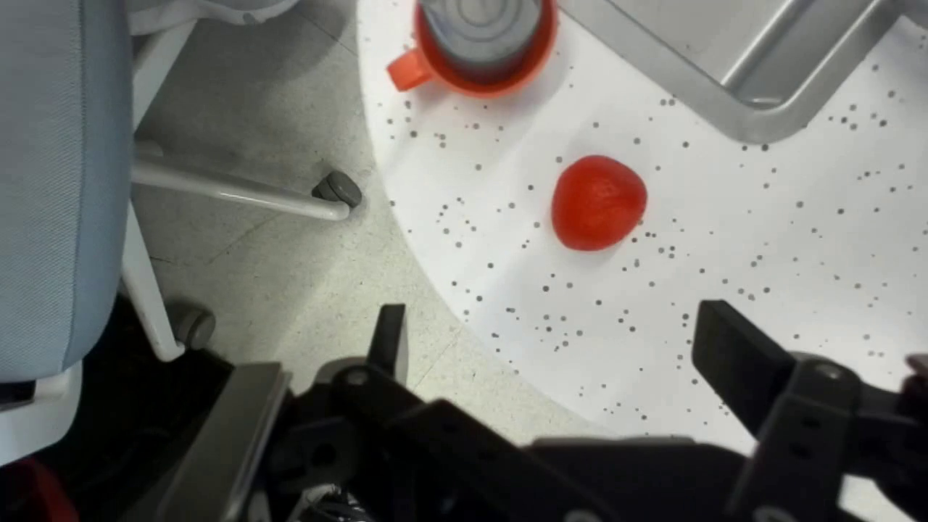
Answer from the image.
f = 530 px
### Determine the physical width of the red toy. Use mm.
~42 millimetres.

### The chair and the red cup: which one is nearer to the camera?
The red cup.

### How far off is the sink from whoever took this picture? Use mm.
~246 millimetres.

